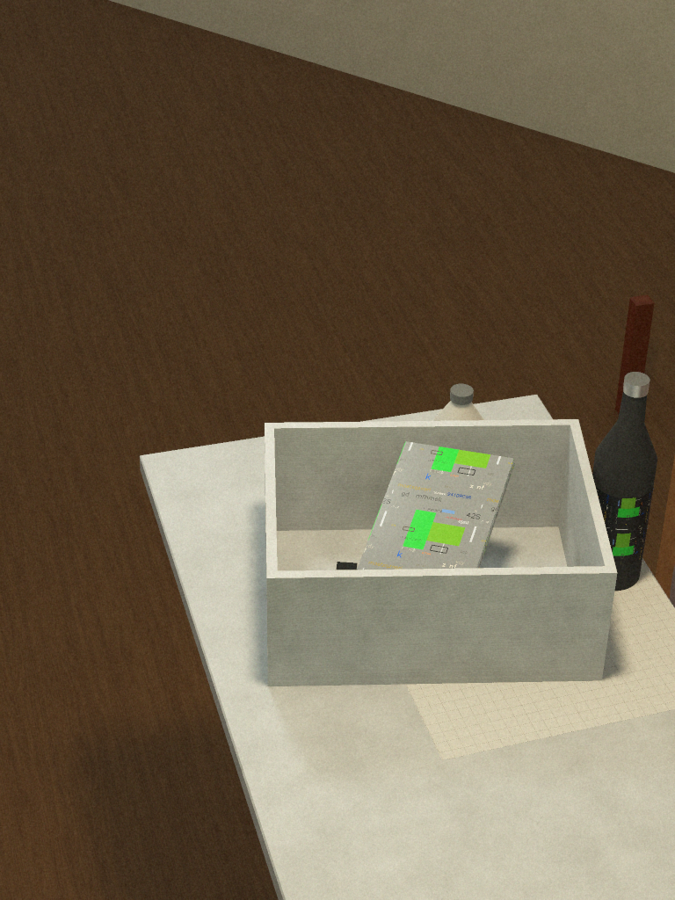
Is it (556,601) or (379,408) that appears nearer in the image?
(556,601)

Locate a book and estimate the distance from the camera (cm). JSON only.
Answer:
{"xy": [438, 510], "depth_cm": 219.0}

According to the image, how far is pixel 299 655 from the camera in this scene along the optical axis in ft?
6.93

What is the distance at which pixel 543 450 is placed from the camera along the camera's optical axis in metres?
2.31

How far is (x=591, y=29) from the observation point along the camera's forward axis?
5078mm

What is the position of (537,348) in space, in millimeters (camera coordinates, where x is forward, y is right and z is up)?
(4416, 491, 249)

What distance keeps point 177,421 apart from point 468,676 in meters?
2.10

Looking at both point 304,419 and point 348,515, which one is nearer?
point 348,515

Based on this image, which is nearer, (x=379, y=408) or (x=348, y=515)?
(x=348, y=515)

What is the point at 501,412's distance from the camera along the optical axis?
2.60 meters

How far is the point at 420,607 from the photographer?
2074 millimetres

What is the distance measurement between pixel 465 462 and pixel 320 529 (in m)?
0.25

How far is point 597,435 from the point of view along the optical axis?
4.13m

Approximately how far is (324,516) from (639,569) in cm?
41.2

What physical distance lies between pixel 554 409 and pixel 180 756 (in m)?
1.37

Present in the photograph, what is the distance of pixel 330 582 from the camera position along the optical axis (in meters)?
2.04

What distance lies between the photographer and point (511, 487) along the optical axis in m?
2.34

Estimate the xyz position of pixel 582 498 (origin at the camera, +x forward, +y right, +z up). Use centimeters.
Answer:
(220.5, 30.0, -6.0)
